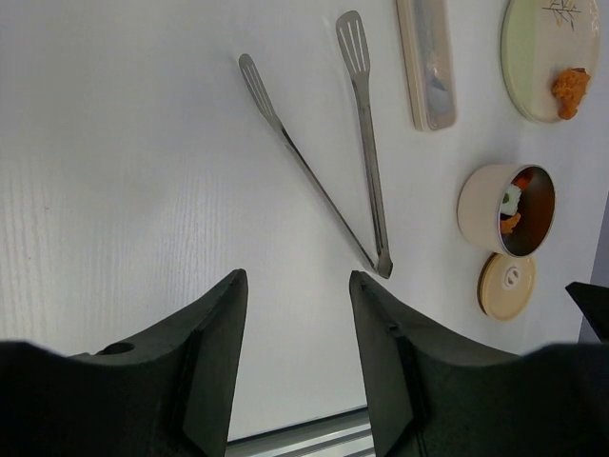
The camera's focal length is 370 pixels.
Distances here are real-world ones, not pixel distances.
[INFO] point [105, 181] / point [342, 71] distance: 0.242 m
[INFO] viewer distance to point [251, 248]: 0.357 m
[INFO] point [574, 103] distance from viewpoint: 0.510 m
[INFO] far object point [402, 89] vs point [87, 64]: point [402, 89]
